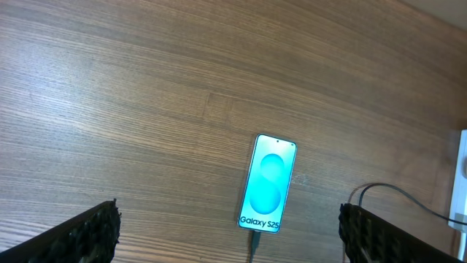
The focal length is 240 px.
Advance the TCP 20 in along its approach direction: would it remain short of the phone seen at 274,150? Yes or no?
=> no
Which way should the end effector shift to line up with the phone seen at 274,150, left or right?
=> Right, that's it.
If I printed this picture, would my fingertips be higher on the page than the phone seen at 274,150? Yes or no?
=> No.
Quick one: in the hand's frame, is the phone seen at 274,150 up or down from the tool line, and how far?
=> The gripper should go 4.7 in down.
